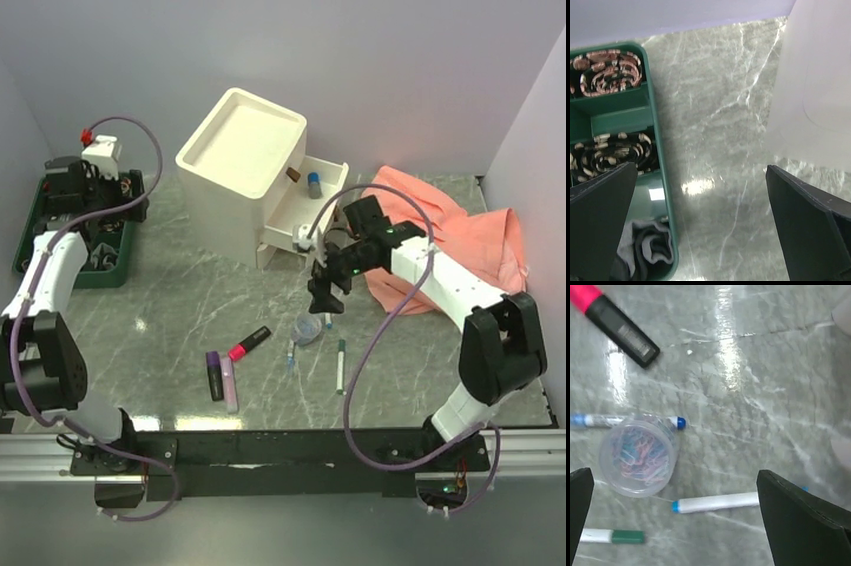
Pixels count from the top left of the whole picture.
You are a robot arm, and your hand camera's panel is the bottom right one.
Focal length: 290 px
Question: How far off is the pink-and-black marker at (611, 315) from the hand's fingertips, in metres? No need to be exact.
Answer: 0.18 meters

Question: What's the range from the camera to the white blue-capped pen at (715, 503), in metres? No need to be exact.
Answer: 0.27 meters

Question: How far do I shift left or right to line up with the thin blue-tipped pen at (588, 420), in metres? No need to be exact.
Answer: left by 0.08 meters

Question: How far does the arm still need to advance before the fingertips are even with the thin blue-tipped pen at (588, 420), in metres? No need to be exact.
Answer: 0.10 meters

Question: Is the white blue-capped pen at (715, 503) located on the left relative to the gripper in this image?
Answer: no

Question: What's the approach-axis offset to the green-capped pen at (612, 537) from the fingertips, in metres? No need to be exact.
Answer: 0.02 meters

